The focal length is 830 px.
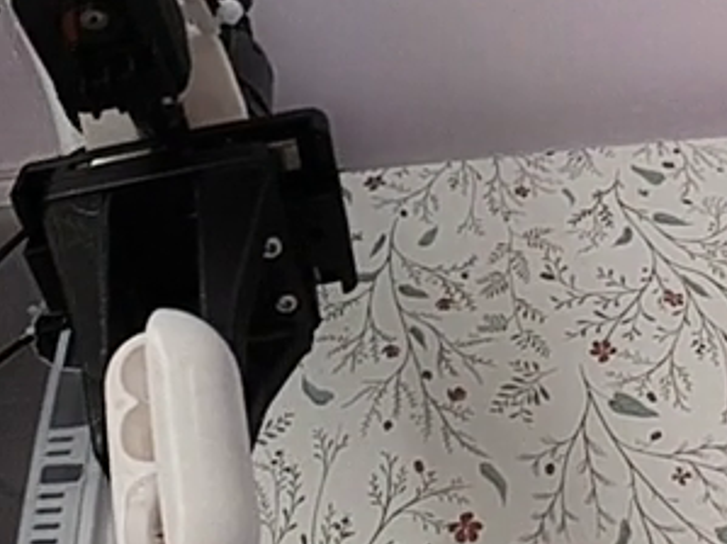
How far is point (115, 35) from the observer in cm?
18.8

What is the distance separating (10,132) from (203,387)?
0.644 m

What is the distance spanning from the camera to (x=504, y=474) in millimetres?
476

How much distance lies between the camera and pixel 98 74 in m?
0.198

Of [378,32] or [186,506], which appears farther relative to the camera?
[378,32]

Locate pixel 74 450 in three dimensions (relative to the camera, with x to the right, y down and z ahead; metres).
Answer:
(-0.187, 0.116, 0.507)

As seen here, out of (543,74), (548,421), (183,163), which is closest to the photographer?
(183,163)

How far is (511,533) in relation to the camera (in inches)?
17.56

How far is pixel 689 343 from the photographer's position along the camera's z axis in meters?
0.536

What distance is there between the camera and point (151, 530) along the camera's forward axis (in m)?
0.167

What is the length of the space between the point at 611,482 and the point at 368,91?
1.363 feet

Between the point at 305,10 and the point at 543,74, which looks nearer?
the point at 305,10

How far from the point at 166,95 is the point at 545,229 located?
467 millimetres

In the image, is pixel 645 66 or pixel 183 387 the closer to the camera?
pixel 183 387

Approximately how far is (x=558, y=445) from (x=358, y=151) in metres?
0.380

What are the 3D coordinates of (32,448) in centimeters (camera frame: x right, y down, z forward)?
(-21.8, 11.7, 51.0)

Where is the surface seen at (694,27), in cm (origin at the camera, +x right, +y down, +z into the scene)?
(30.6, -22.6, 70.5)

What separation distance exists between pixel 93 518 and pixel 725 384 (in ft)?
1.338

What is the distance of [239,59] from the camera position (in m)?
0.307

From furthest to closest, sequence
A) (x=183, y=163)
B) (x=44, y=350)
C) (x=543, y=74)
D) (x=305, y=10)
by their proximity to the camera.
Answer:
(x=543, y=74)
(x=305, y=10)
(x=44, y=350)
(x=183, y=163)

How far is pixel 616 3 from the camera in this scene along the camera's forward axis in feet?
2.253

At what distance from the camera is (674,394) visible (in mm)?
504

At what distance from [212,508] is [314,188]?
0.119 m
